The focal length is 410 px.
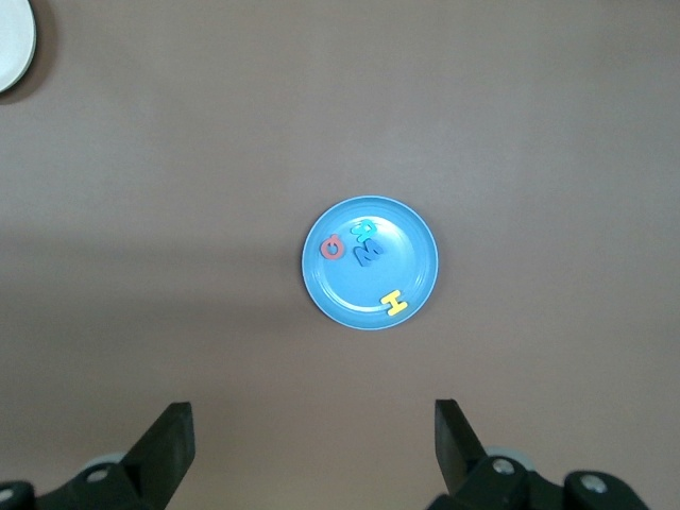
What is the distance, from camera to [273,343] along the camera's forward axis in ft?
2.081

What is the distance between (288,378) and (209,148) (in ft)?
1.209

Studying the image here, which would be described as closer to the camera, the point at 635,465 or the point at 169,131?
the point at 169,131

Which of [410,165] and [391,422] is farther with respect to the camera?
[391,422]

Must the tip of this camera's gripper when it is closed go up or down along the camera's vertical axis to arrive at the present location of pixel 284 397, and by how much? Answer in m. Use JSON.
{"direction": "down", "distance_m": 0.162}

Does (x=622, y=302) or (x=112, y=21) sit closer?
(x=112, y=21)

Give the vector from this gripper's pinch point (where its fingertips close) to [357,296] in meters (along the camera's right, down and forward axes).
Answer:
(0.033, 0.001, 0.453)

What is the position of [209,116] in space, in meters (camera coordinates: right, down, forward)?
(-0.193, -0.204, 0.595)

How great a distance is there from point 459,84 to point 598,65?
199mm

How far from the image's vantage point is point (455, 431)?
12.4 centimetres

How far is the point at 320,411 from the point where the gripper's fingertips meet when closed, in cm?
51.6

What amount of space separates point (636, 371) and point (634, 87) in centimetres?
42.5

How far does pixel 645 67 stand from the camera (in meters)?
0.579

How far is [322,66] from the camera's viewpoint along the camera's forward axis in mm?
585

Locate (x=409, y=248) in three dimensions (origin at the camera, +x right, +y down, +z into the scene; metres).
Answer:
(0.099, -0.013, 0.607)

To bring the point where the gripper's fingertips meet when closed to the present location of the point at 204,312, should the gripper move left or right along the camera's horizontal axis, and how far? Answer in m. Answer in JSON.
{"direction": "left", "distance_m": 0.201}

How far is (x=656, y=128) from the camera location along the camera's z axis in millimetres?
588

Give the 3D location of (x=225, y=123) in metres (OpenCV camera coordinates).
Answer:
(-0.170, -0.193, 0.596)

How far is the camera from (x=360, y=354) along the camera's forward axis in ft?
2.082

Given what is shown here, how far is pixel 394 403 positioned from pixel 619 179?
1.560 feet

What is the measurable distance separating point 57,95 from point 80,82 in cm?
3.8

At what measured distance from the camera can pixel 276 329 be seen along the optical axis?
63.2cm

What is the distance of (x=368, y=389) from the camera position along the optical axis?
64.1 cm

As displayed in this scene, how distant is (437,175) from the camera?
60.2cm

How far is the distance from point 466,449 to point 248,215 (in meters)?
0.540
